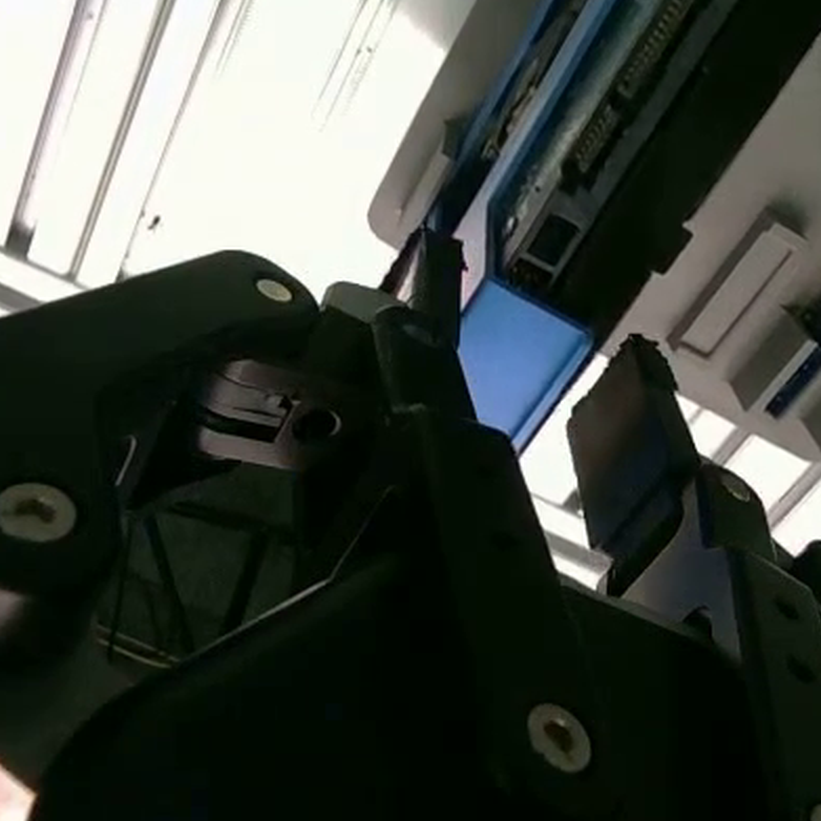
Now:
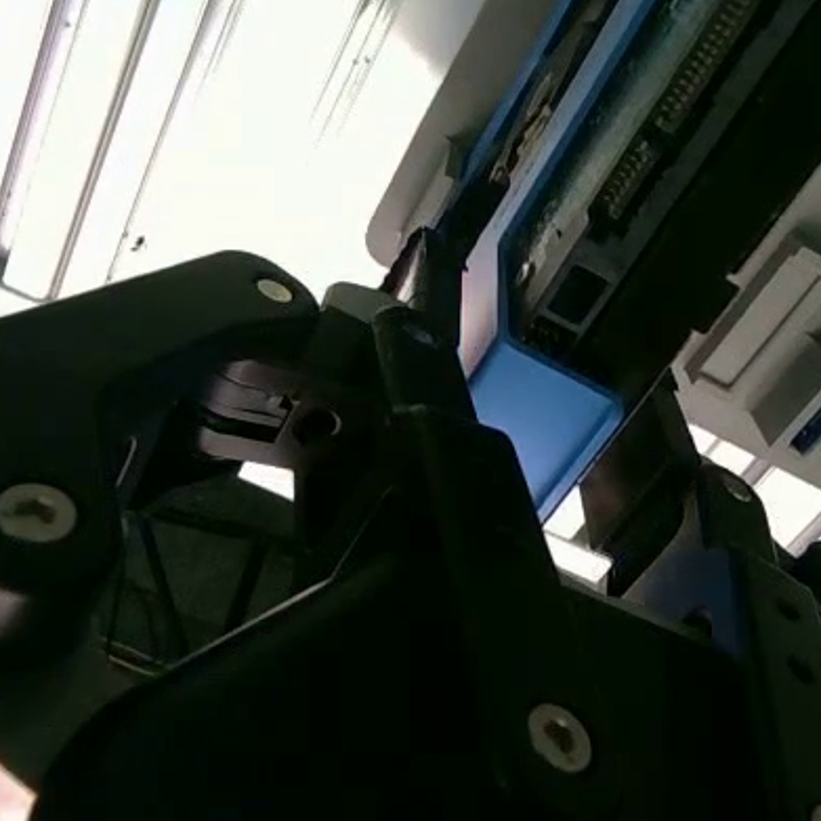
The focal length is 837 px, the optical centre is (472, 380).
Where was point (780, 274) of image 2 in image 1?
[754, 249]
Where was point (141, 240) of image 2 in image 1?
[157, 219]
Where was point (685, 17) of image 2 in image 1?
[646, 1]
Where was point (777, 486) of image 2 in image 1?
[755, 453]
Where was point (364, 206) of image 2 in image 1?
[366, 187]
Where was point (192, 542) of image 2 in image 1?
[194, 534]
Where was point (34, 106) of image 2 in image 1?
[59, 92]
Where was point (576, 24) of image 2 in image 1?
[559, 13]
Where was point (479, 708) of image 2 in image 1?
on the gripper
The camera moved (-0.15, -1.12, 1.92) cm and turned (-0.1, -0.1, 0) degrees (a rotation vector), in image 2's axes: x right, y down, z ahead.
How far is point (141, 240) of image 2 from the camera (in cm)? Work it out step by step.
Match in image 1: (157, 219)
Lens distortion: small
Without the rotation = (157, 219) rotated by (0.1, 0.1, 0) degrees = (159, 218)
Parallax in y = 218 − 240 = -22 px
Pixels from centre = 218 − 380 = -162 px
Depth = (focal length × move down − pixels from centre × move ahead) ÷ parallax = (837 × (-1.12) − (-162) × 1.92) ÷ (-22) = (-937.44 − (-311.04)) ÷ (-22) = -626.4 ÷ (-22) = 28.5 cm
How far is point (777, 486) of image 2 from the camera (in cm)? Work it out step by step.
Match in image 1: (755, 453)
Lens distortion: small
Without the rotation = (755, 453) rotated by (0.1, 0.1, 0) degrees = (757, 452)
Parallax in y = 452 − 486 = -34 px
Pixels from centre = 452 − 380 = 72 px
Depth = (focal length × move down − pixels from centre × move ahead) ÷ parallax = (837 × (-1.12) − 72 × 1.92) ÷ (-34) = (-937.44 − 138.24) ÷ (-34) = -1075.68 ÷ (-34) = 31.6 cm
